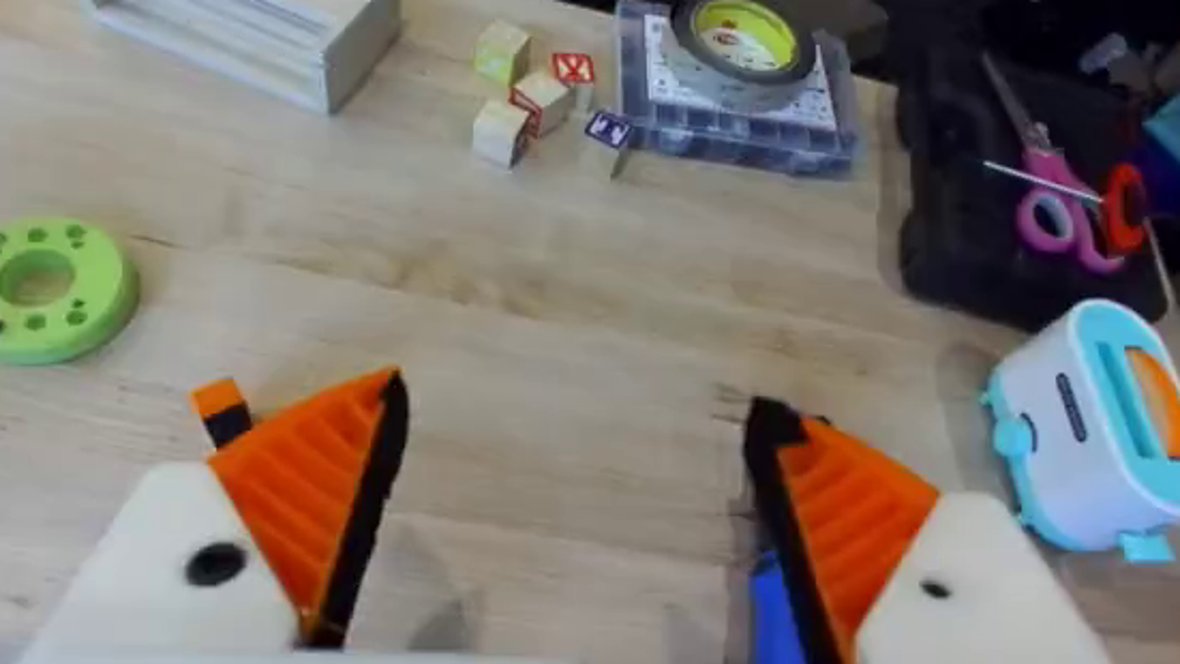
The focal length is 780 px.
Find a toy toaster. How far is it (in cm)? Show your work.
Location: (1099, 442)
Opposite edges: (1047, 326), (1148, 560)
Size in the image = sqrt((1148 - 1047)^2 + (560 - 326)^2) = 255 px
Actual size: about 14.0 cm
Depth = focal length * actual size / size in the image = 780 * 14.0 / 255 = 42.8 cm
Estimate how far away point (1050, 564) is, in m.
0.483
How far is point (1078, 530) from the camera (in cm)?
45.1
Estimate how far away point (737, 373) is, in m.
0.505
